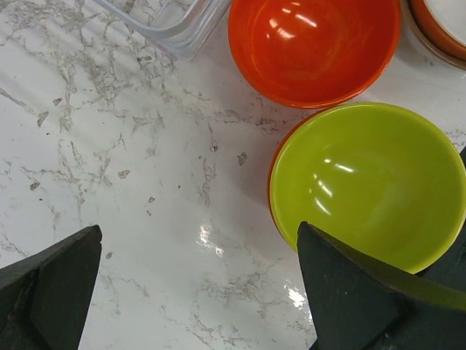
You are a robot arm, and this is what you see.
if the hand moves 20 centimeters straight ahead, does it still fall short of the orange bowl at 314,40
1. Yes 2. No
2. No
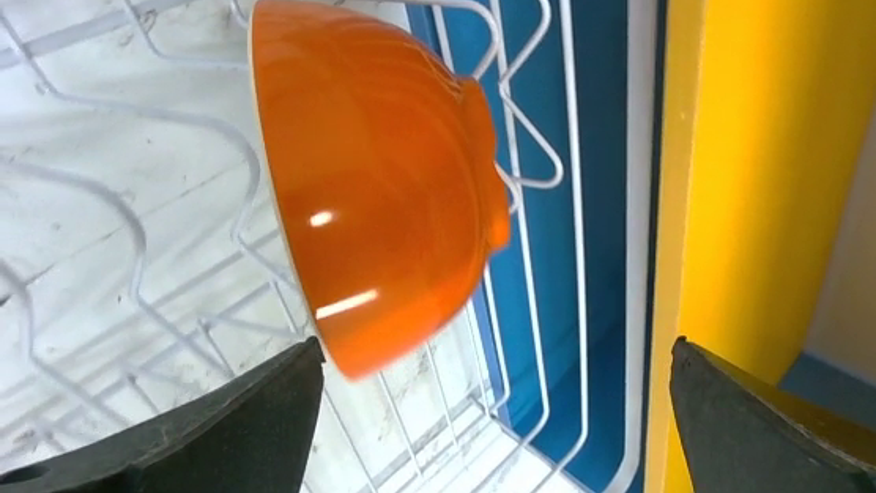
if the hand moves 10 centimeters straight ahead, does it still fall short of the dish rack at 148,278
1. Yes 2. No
2. No
